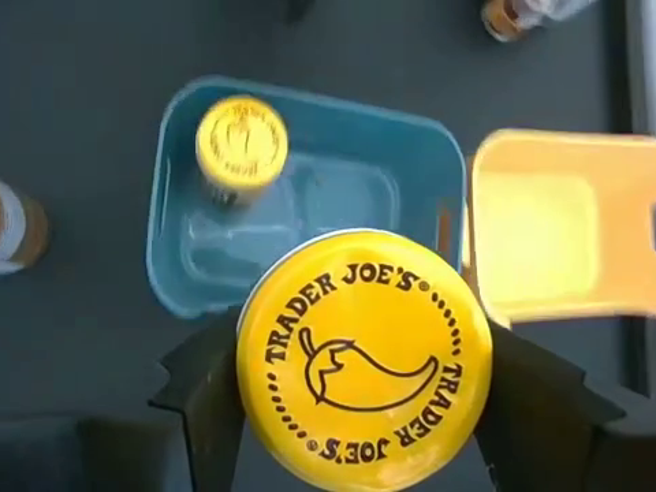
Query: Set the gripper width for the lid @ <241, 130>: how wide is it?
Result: Approx. 4.9 centimetres.
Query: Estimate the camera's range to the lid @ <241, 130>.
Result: Approx. 24.2 centimetres.
